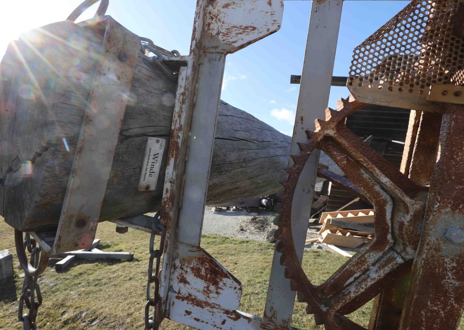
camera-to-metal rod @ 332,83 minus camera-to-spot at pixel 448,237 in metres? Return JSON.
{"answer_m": 1.07}
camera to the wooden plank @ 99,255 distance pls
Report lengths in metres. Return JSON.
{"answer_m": 4.74}
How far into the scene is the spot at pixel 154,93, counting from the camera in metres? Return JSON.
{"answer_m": 1.72}
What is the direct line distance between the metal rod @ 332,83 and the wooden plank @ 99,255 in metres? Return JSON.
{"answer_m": 3.93}
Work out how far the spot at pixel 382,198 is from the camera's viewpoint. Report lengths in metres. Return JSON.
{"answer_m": 1.74}
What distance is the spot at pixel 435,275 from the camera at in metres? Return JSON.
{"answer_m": 1.57}
